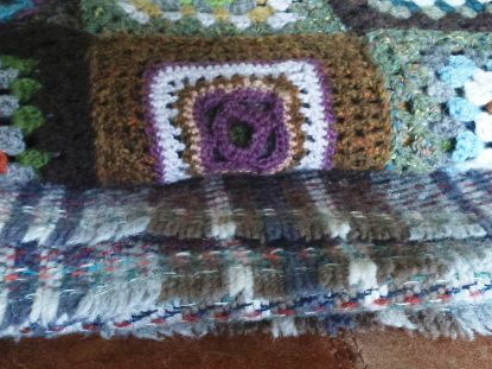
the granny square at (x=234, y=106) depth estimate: 47.3 cm
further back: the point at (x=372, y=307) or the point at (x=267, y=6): the point at (x=267, y=6)
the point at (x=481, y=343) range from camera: 45.2 cm
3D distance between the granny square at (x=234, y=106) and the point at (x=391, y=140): 9.3 cm
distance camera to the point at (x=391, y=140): 49.2 cm
